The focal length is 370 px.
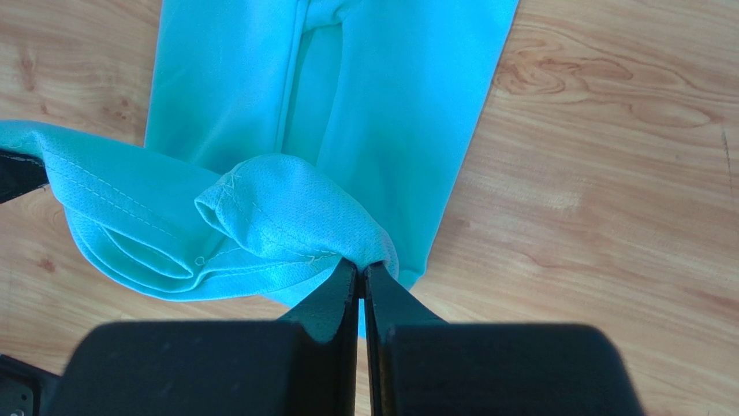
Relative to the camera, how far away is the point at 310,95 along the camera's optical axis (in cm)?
25.7

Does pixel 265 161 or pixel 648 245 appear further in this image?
pixel 648 245

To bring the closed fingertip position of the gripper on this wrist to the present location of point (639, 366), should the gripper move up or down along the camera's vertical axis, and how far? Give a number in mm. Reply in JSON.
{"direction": "down", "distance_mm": 94}

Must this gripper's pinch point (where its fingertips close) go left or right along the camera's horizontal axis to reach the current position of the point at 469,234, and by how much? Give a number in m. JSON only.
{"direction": "right", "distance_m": 0.074}

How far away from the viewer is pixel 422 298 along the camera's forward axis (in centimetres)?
27.6

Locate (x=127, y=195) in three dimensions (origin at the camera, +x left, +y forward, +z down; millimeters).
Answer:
(103, 161, -5)

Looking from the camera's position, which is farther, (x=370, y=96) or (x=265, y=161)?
(x=370, y=96)

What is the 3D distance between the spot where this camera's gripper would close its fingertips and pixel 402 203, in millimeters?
113

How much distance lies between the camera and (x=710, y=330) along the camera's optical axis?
243 millimetres

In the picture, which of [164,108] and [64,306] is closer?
[164,108]

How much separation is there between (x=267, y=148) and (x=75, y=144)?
0.118 m

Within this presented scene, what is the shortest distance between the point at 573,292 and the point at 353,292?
219 mm

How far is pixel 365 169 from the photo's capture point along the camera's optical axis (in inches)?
10.14

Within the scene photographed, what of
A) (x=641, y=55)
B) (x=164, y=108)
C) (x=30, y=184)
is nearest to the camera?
(x=30, y=184)

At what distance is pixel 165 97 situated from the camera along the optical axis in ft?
0.897

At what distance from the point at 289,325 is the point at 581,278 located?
26.9 centimetres

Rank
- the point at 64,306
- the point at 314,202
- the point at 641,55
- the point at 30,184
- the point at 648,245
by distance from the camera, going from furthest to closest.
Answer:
1. the point at 64,306
2. the point at 648,245
3. the point at 641,55
4. the point at 30,184
5. the point at 314,202

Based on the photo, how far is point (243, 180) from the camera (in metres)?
0.143

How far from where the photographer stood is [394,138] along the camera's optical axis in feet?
0.820

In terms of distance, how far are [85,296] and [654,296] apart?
18.07 inches

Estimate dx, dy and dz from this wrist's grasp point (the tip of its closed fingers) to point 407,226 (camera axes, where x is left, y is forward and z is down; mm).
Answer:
(-30, 110, -4)

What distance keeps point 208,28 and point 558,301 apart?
310 mm

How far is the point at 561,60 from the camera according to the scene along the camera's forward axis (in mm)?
228

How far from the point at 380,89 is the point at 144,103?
0.615ft

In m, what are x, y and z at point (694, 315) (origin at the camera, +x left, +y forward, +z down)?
(-0.217, 0.243, 0.072)

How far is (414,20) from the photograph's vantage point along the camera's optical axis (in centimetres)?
23.2

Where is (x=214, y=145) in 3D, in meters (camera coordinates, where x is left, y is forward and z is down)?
(0.109, 0.270, -0.044)
